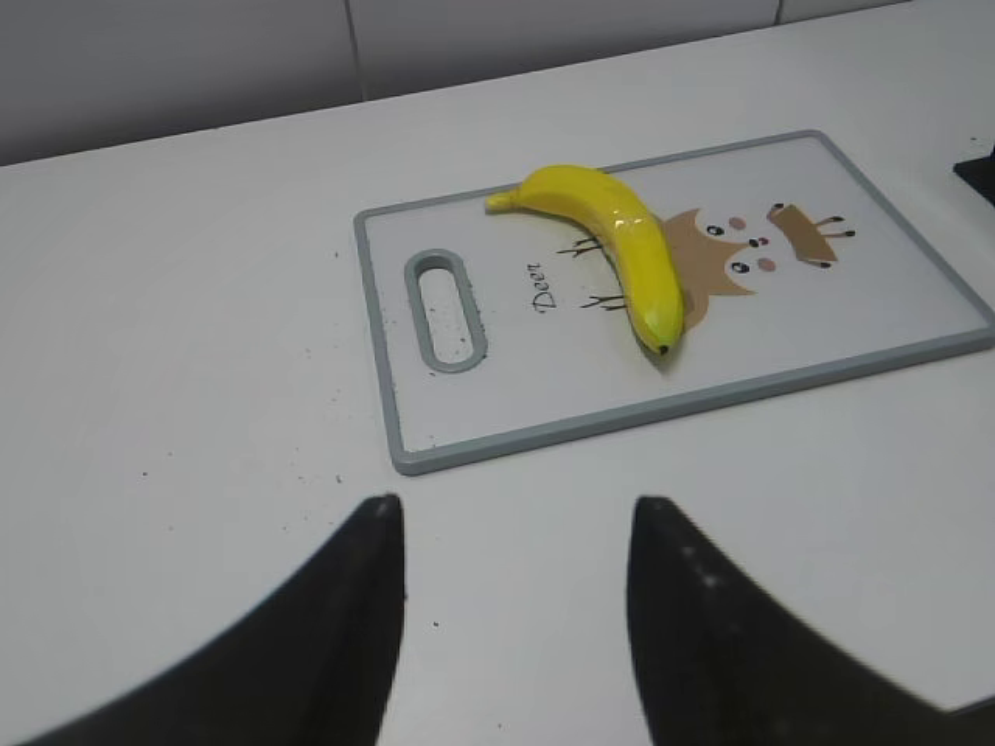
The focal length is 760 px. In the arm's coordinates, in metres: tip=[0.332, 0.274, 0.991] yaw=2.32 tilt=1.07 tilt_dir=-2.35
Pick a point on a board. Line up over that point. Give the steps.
Board: pixel (468, 451)
Where the gripper would land: below the image
Offset right in the image ≈ -0.035 m
Offset up in the image ≈ 0.165 m
Image right, in the arm's axes = (cos(yaw), sin(yaw)) = (cos(2.32), sin(2.32)) = (-0.681, 0.732)
Image up, in the arm's axes = (-sin(yaw), cos(yaw)) = (-0.732, -0.681)
Move = offset right * image right + offset up * image up = -0.035 * (-0.681, 0.732) + 0.165 * (-0.732, -0.681) = (-0.097, -0.138) m
Goal = tip + move = (0.332, 0.274) + (-0.097, -0.138) = (0.235, 0.136) m
Length of the move = sqrt((-0.097)^2 + (-0.138)^2) = 0.169 m
Lined up before moving (within 0.02 m)? 0.169 >= 0.02, so no
